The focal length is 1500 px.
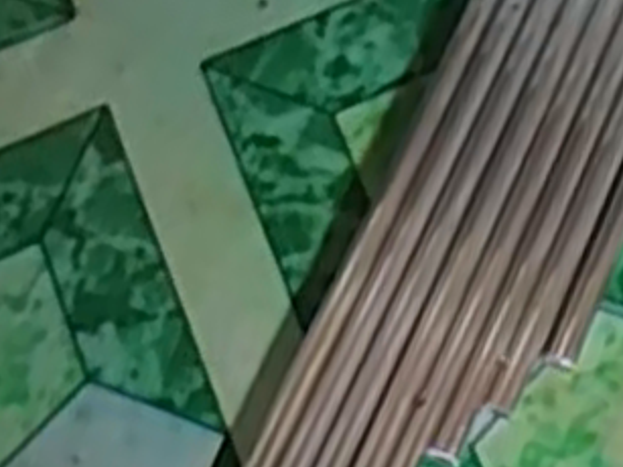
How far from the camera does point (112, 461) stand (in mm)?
305

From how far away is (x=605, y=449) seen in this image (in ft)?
1.006

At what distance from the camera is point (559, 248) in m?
0.318

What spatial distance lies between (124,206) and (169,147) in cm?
1.7

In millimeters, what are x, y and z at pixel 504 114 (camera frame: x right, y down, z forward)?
(42, -26, 328)

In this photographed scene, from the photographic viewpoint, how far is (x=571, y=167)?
325mm

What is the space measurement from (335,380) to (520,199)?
2.23 inches

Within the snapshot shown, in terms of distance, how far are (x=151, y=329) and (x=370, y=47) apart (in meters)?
0.082

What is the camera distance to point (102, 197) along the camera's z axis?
327mm

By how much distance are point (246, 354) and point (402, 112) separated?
6.5 cm

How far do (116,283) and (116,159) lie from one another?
0.095ft

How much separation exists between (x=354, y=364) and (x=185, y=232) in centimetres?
4.8

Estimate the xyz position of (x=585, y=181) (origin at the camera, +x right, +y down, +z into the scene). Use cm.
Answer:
(5.9, -1.1, 32.4)

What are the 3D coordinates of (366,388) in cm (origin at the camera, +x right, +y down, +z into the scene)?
(1.1, 3.2, 30.7)

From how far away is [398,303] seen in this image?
0.312 meters

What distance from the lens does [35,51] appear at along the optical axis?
0.341m

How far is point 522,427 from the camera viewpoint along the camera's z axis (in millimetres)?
308

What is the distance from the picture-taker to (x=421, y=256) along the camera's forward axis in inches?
12.45
